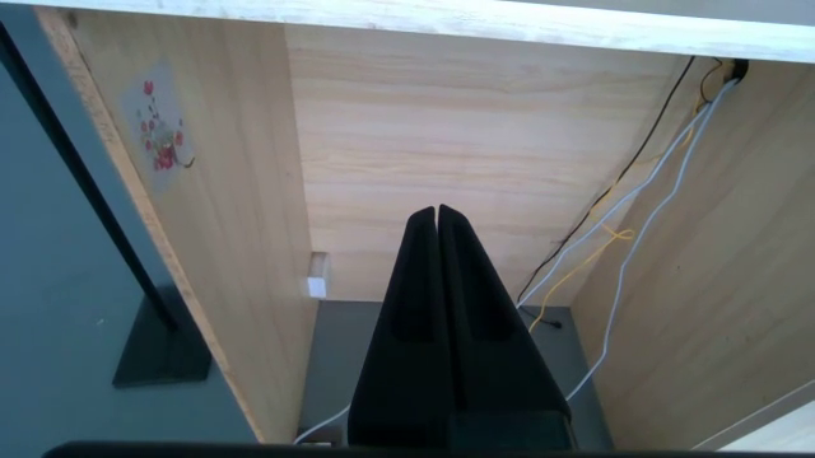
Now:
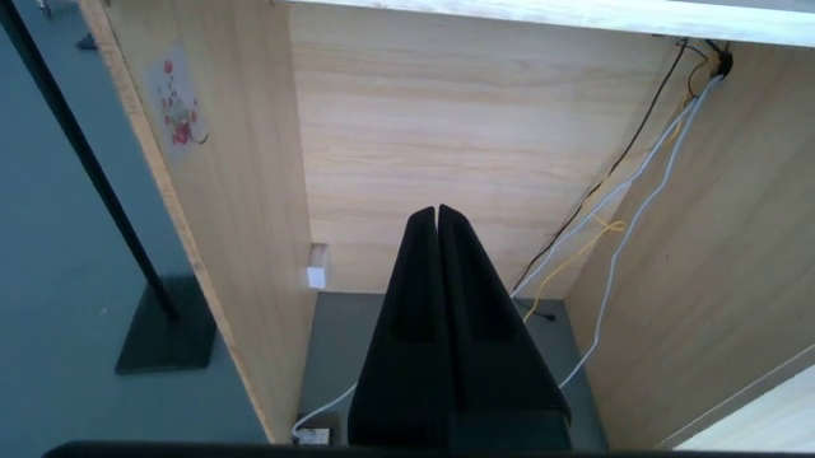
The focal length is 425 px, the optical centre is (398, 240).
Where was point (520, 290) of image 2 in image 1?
[526, 299]
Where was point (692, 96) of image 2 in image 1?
[704, 101]
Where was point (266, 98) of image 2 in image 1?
[261, 110]
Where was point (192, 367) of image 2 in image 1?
[191, 379]
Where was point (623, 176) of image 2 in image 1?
[632, 182]
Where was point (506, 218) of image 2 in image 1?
[511, 225]
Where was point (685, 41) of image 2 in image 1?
hidden
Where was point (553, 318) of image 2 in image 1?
[559, 326]
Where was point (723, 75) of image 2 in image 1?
[738, 79]
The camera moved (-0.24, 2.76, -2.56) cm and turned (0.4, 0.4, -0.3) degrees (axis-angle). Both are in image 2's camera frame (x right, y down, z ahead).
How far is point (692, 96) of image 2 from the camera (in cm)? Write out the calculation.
Match in image 1: (704, 101)
Lens distortion: small
Corrected for the turn = (704, 101) rotated by (-0.4, -0.4, 0.3) degrees = (700, 107)
Parallax in y = 107 − 96 = 11 px
Pixels from centre = 107 − 240 = -133 px
Depth = (focal length × move down − pixels from centre × move ahead) / parallax = (425 × 2.76 − (-133) × (-2.56)) / 11 = (1173 − 340.48) / 11 = 832.52 / 11 = 75.7 cm
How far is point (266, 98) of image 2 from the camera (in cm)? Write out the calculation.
Match in image 1: (261, 110)
Lens distortion: small
Corrected for the turn = (261, 110) rotated by (-0.4, -0.4, 0.3) degrees = (259, 112)
Parallax in y = 112 − 98 = 14 px
Pixels from centre = 112 − 240 = -128 px
Depth = (focal length × move down − pixels from centre × move ahead) / parallax = (425 × 2.76 − (-128) × (-2.56)) / 14 = (1173 − 327.68) / 14 = 845.32 / 14 = 60.4 cm
